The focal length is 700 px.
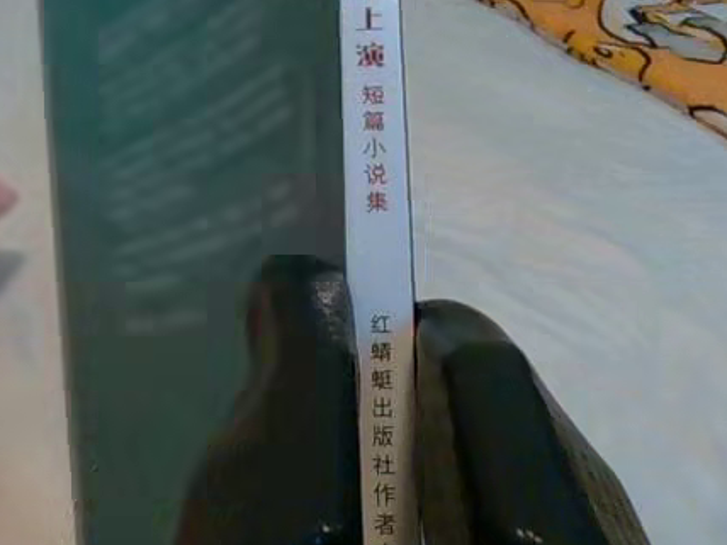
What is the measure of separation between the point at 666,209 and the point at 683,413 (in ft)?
0.683

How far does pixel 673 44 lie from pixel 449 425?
2.620ft

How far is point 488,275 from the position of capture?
1.375ft

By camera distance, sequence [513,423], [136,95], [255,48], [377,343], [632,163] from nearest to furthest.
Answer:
1. [513,423]
2. [377,343]
3. [255,48]
4. [136,95]
5. [632,163]

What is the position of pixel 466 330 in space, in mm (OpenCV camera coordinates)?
(12, 7, 85)

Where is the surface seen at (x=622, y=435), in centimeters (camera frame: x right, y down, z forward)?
(12.2, 7.7, 33.6)

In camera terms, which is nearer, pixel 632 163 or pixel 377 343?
pixel 377 343

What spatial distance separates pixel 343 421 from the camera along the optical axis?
0.224ft

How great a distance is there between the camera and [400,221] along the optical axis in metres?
0.092

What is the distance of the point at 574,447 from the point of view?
70 millimetres

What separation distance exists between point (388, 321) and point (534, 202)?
0.427 metres

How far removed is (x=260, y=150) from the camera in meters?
0.132

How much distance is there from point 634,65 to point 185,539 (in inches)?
29.95

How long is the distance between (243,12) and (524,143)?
47.1 cm

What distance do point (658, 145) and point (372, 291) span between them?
57.8 cm

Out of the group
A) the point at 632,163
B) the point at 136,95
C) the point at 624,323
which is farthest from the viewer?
the point at 632,163

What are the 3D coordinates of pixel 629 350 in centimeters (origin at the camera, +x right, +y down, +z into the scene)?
(14.3, 4.2, 38.4)

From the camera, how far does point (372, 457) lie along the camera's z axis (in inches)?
3.42

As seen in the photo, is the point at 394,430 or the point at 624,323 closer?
the point at 394,430

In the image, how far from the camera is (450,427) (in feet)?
0.235

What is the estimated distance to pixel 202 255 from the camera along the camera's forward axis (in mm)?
155

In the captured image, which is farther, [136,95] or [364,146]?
[136,95]

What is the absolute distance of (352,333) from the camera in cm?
8.6
